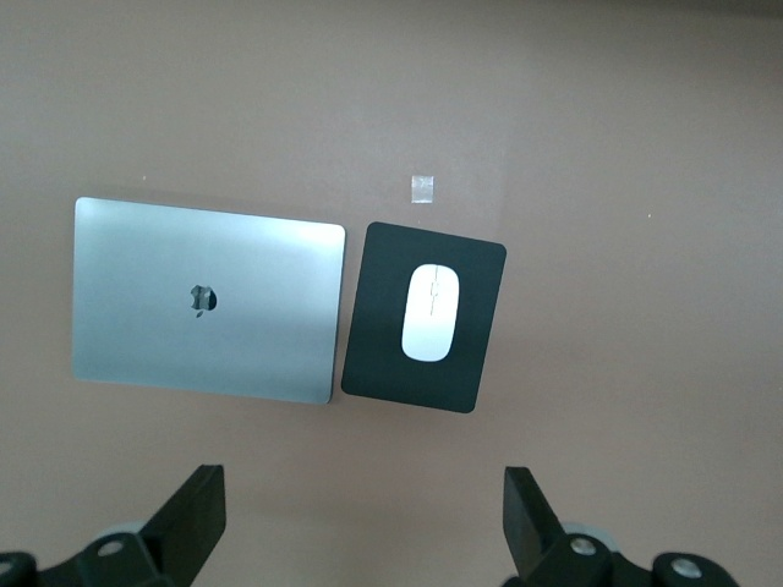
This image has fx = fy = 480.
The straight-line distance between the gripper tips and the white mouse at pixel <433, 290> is 395 mm.
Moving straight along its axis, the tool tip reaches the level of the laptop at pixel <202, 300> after 378 mm.
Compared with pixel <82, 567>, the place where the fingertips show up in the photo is higher.
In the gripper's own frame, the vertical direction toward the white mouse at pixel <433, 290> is up.
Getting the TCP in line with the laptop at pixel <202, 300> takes 210 mm left and 28 mm up.
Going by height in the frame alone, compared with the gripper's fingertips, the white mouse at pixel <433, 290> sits higher.
